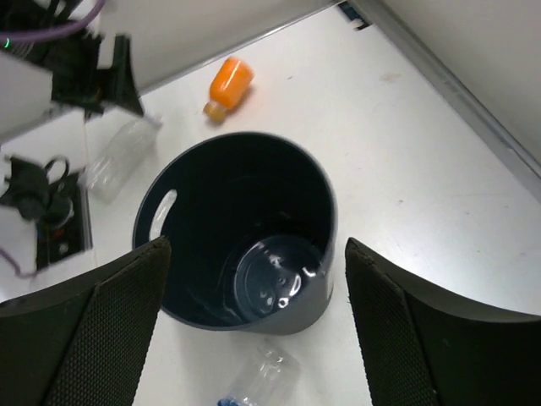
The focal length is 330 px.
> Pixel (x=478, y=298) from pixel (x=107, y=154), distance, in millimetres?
726
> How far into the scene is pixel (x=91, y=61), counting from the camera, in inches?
18
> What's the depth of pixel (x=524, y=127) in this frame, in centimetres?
51
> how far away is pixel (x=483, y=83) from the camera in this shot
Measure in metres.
0.55
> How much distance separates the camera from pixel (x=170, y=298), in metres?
0.30
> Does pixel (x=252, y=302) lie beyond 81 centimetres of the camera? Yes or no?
no
